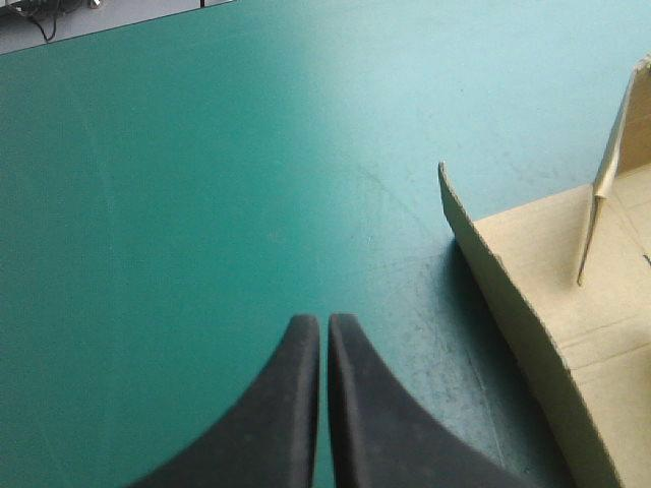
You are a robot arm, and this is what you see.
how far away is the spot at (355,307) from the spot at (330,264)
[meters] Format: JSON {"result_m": 0.037}
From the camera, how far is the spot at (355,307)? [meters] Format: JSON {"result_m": 0.342}
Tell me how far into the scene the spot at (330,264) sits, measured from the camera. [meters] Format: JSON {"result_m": 0.361}
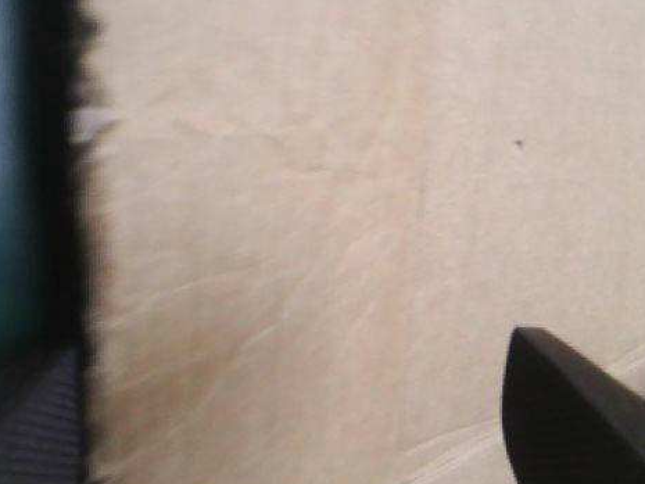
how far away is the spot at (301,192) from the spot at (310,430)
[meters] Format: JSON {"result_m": 0.057}
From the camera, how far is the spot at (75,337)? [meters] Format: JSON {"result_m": 0.112}
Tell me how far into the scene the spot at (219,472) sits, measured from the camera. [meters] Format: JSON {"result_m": 0.145}
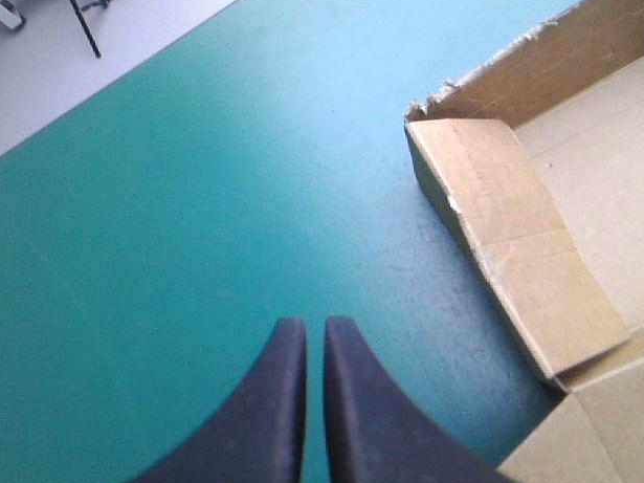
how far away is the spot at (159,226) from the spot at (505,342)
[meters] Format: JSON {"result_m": 0.321}
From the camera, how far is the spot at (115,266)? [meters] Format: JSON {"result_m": 0.499}
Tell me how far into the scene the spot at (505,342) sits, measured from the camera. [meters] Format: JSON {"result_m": 0.384}
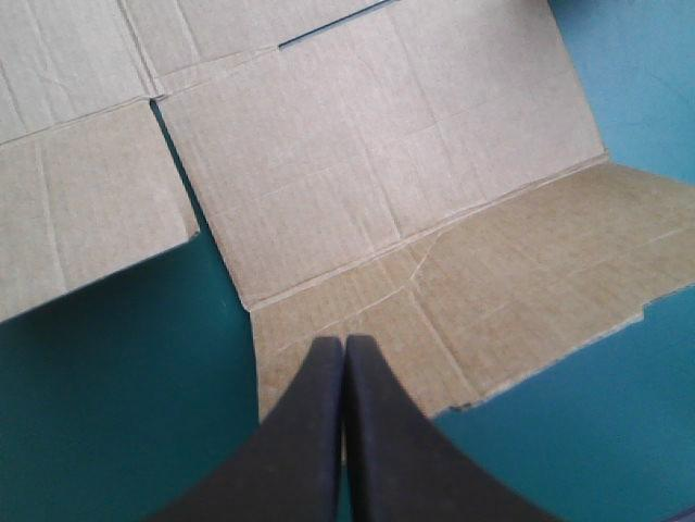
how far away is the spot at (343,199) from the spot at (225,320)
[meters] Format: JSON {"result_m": 0.074}
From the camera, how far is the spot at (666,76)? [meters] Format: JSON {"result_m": 0.234}
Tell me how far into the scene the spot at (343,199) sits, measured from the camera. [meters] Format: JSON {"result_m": 0.238}
